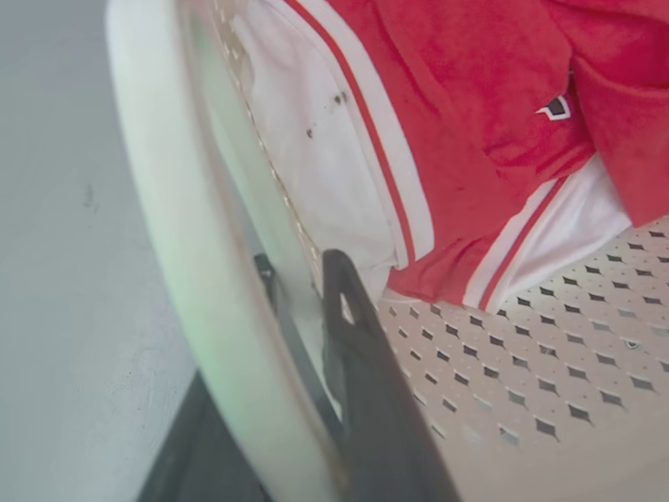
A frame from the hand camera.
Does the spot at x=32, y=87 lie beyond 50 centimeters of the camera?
no
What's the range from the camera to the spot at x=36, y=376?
39.0 centimeters
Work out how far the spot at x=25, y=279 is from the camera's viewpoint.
38.4 centimeters
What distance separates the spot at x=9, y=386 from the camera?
39.4 centimeters
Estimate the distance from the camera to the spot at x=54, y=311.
38.6 centimeters
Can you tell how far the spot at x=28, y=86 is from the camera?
37.6 centimeters
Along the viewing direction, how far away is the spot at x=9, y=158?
37.6 centimeters
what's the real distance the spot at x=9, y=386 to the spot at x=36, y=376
3.0 centimeters
